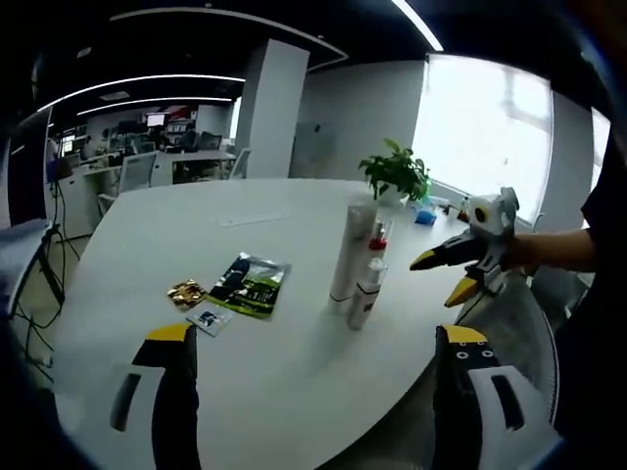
Determine whether the small white bottle at (x=363, y=294) is positioned at a distance of less than 66 cm from the camera. Reply YES or NO. YES
Determine whether the small card at (x=209, y=316) is positioned at a distance of less than 60 cm from the camera. Reply YES or NO. YES
Determine whether the gold packet at (x=184, y=292) is positioned at a distance of less than 10 cm from the camera. Reply YES or NO. NO
Determine whether the tall white tube at (x=348, y=250) is positioned at a distance of less than 10 cm from the camera. Reply YES or NO. NO
Determine whether the red collar at (x=379, y=242) is positioned at a distance of less than 73 cm from the camera. Reply YES or NO. YES
Determine whether the potted plant at (x=395, y=171) is positioned at a distance of less than 70 cm from the camera. Reply YES or NO. NO
